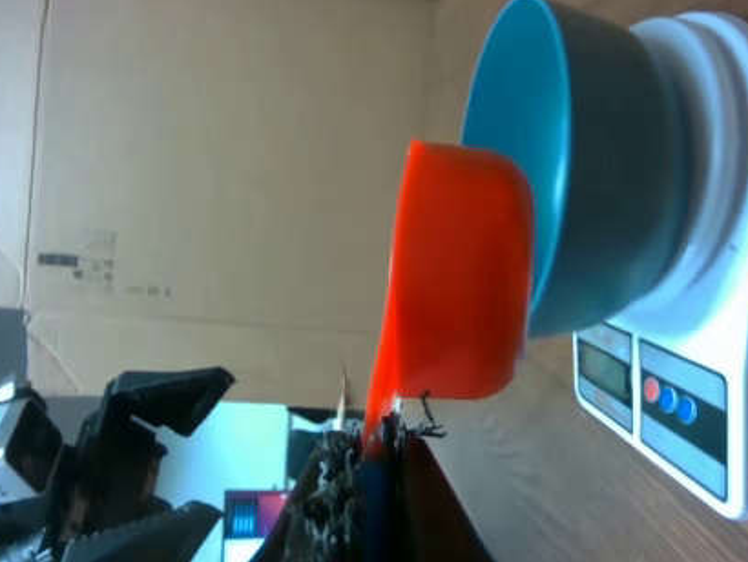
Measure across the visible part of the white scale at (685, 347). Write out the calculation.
Physical size ≈ 21.2 cm
Opposite edges: (664, 469), (712, 14)
Size in pixels = √((712 - 664)² + (469 - 14)²) = 458 px
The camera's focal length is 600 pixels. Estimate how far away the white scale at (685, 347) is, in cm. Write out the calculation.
Distance from the camera = focal length · physical size / size in pixels = 600 · 21.2 / 458 = 27.8 cm
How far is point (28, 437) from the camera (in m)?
0.329
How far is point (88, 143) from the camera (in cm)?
104.0
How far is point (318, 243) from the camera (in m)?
1.112
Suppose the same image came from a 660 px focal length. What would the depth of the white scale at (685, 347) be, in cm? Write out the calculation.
Distance from the camera = focal length · physical size / size in pixels = 660 · 21.2 / 458 = 30.6 cm
